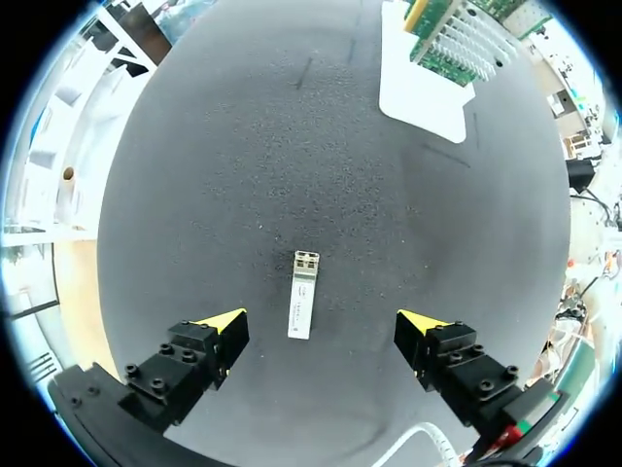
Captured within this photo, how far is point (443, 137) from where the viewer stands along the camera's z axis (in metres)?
0.132

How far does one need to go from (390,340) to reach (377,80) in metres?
0.207

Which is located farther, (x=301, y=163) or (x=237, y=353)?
(x=301, y=163)

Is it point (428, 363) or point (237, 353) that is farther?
point (237, 353)

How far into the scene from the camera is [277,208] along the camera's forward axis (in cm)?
12.7

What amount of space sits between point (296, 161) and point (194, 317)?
13.6cm

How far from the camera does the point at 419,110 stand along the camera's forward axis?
128mm

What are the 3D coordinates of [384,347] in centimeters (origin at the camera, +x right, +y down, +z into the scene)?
(4.8, 8.3, 13.4)

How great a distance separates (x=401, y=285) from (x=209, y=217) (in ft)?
0.462

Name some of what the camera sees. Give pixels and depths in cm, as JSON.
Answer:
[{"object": "optical module", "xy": [301, 307], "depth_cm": 12.4}]

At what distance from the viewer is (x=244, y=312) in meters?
0.104

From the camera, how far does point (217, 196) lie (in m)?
0.124

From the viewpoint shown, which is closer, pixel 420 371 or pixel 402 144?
pixel 420 371

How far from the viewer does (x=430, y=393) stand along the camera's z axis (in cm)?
13.9

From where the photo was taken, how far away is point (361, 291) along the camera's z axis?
0.132 metres

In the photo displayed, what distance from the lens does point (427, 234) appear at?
13.3cm

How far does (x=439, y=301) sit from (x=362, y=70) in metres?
0.198

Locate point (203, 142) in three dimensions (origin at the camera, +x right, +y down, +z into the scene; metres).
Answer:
(-0.087, -0.071, 0.122)
